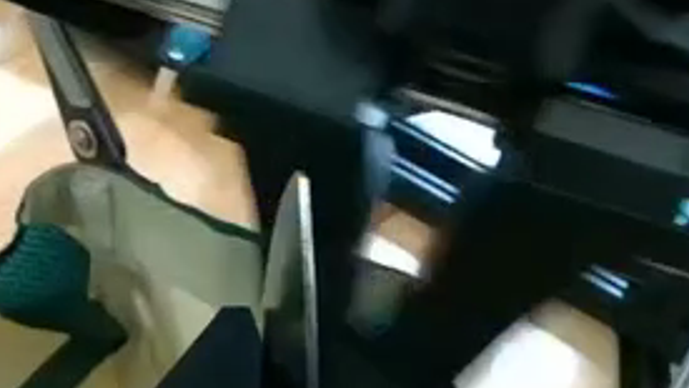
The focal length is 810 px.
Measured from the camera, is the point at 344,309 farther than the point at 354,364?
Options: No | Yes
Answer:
Yes
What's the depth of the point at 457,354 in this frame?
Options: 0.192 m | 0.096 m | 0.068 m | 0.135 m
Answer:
0.135 m
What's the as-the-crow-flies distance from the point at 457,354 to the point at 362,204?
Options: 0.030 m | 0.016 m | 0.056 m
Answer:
0.030 m
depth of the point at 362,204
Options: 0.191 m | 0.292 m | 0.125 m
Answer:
0.125 m
